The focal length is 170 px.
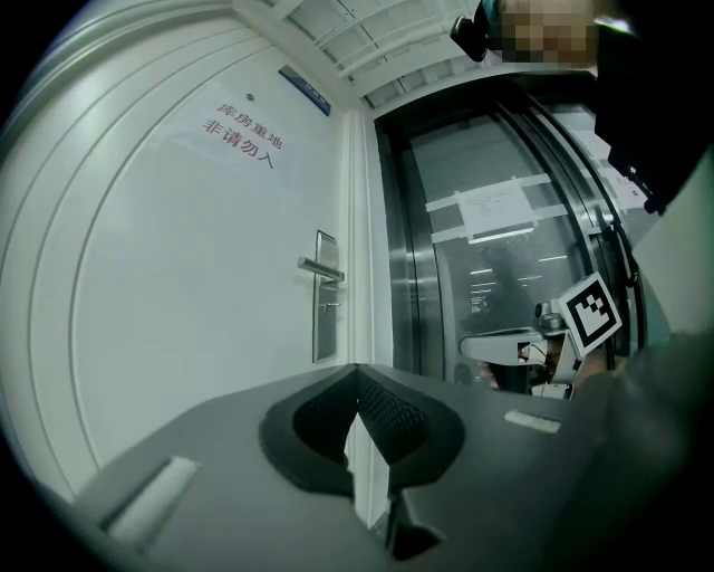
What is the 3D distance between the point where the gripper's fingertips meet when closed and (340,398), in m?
0.03

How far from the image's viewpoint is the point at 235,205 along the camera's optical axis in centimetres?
26.1

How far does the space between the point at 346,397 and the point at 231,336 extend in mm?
250

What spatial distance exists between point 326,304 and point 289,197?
0.28 meters

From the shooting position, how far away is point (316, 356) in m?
0.36

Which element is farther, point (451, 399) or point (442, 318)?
point (442, 318)

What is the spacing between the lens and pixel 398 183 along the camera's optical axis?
822 mm

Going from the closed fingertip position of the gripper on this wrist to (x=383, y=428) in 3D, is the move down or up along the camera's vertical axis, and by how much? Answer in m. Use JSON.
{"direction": "down", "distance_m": 0.027}

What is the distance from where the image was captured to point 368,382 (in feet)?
0.29

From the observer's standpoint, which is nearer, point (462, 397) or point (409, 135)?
point (462, 397)

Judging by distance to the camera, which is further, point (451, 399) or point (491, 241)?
point (491, 241)

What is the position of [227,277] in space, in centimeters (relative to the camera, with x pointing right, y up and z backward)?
(-22.0, 0.7, -24.2)

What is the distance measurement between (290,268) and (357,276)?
0.660 feet

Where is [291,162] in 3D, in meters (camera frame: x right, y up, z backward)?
(-0.176, 0.320, -0.380)

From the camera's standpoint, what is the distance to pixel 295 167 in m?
0.39

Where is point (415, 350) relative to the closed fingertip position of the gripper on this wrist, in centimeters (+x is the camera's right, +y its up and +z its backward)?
(23.9, -23.9, -55.6)

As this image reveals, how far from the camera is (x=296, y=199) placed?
1.262 ft

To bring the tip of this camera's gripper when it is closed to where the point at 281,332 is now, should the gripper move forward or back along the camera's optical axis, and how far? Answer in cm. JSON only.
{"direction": "forward", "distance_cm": 20.3}

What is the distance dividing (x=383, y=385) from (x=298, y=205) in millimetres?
428

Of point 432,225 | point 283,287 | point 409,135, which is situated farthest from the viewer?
point 409,135

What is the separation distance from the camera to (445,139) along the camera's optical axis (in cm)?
81.1

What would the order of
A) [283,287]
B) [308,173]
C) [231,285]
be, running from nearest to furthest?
[231,285], [283,287], [308,173]

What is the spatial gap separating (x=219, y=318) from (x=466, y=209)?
973 mm

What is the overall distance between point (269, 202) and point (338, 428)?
396mm

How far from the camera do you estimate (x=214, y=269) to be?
22.6cm

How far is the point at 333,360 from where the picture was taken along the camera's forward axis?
1.320ft

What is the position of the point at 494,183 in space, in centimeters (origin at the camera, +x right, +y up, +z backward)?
(67.5, 48.2, -62.1)
